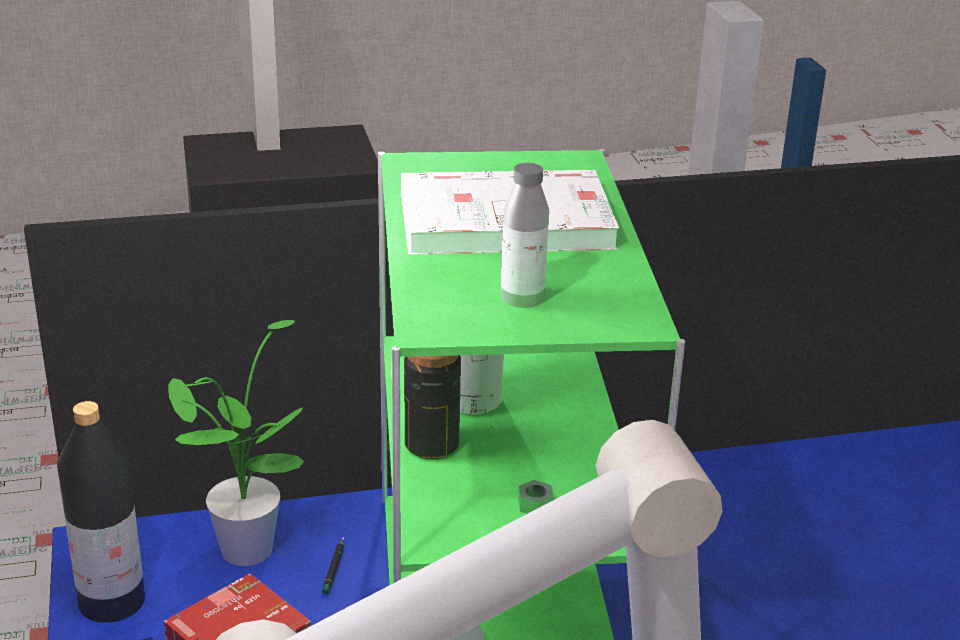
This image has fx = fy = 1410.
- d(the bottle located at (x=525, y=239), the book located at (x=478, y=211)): 0.2m
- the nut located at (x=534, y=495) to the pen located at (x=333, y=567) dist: 0.4m
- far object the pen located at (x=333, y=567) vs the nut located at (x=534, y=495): the pen
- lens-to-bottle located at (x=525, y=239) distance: 1.4m
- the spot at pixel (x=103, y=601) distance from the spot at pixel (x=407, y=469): 0.5m
